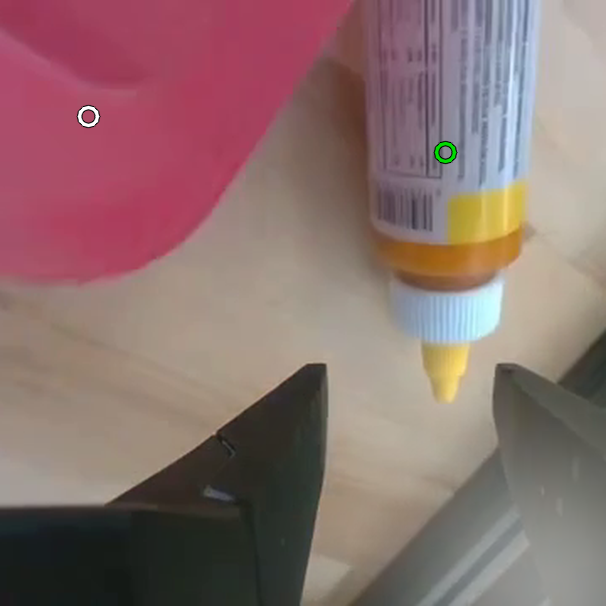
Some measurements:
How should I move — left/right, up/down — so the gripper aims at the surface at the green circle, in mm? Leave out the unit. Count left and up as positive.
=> (-5, 44)
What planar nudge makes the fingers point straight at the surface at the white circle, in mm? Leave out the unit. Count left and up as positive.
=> (68, 52)
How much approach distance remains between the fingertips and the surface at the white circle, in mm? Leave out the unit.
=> 21
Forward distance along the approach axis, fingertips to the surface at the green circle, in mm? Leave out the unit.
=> 22
